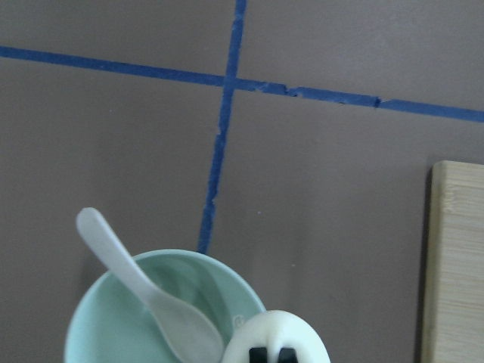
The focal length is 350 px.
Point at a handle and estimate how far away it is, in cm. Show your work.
Location: (140, 281)
Edge pixels: (105, 264), (125, 249)
Size in pixels = sqrt((125 - 105)**2 + (264 - 249)**2) = 25 px
Actual size ~ 1.8 cm
Depth = focal length * actual size / size in pixels = 350 * 1.8 / 25 = 25.2 cm
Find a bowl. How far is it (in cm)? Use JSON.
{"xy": [113, 329], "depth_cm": 25.9}
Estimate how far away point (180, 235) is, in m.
0.288
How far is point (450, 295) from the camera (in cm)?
26.1
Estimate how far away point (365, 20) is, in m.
0.307
